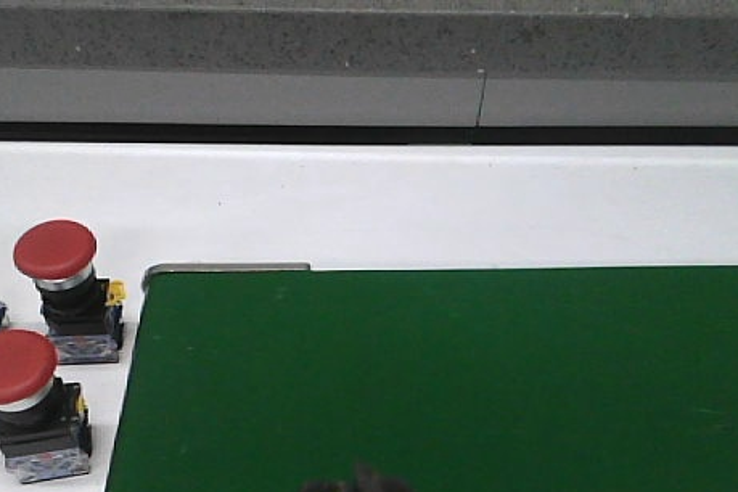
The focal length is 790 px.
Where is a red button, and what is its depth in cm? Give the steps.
Location: (53, 250)
Edge pixels: (15, 250), (94, 250)
Apparent size = 94 - 15 = 79 px
Actual size ≈ 3.6 cm
Depth = focal length × actual size / apparent size = 790 × 3.6 / 79 = 36.0 cm
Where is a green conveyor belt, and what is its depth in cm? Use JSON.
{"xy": [579, 417], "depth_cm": 32.2}
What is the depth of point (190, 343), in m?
0.35
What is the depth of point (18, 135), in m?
0.55
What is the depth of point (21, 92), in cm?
52.1
